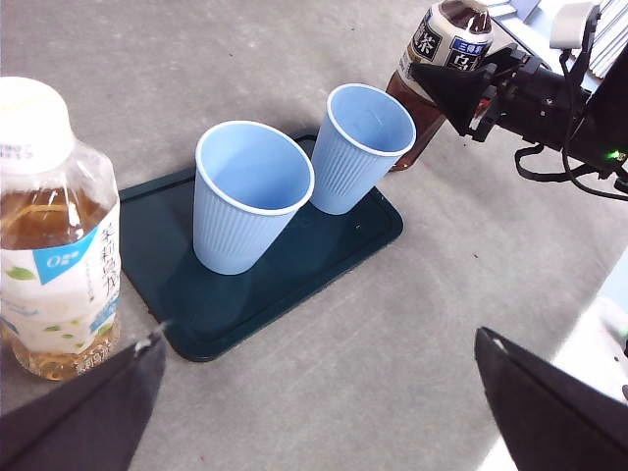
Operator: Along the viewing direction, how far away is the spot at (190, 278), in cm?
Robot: It's about 36.3 cm away.
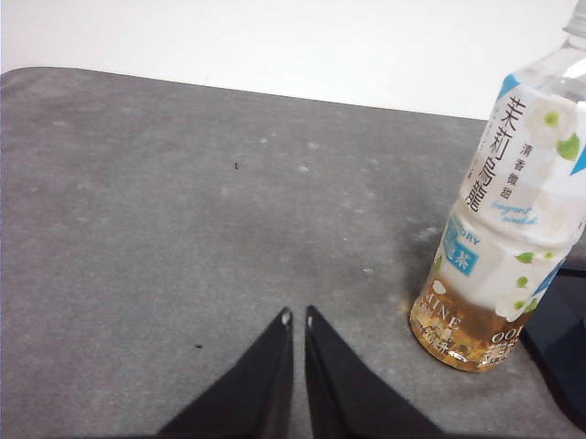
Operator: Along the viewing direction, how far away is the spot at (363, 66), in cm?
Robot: It's about 66.8 cm away.
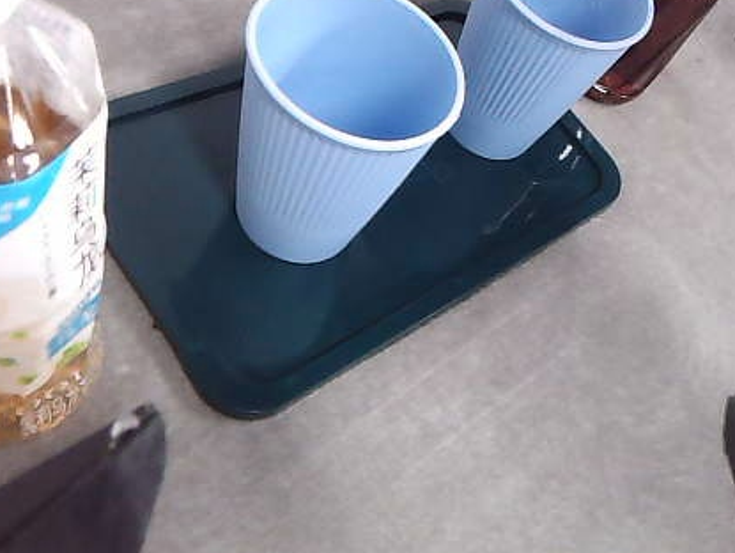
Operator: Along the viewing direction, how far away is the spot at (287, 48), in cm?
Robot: It's about 32.4 cm away.
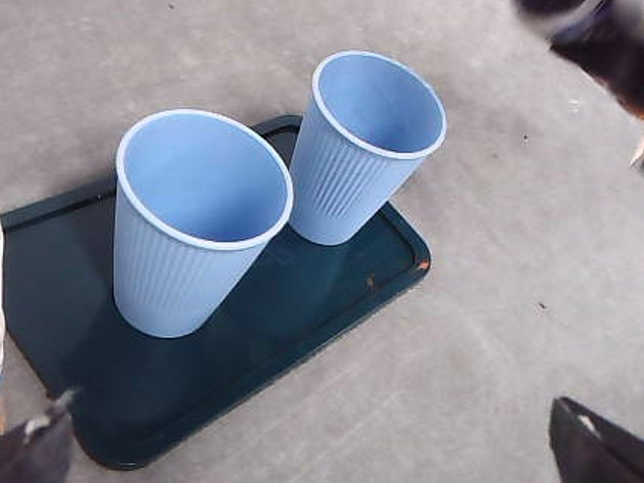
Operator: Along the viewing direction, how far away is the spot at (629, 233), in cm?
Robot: It's about 60.8 cm away.
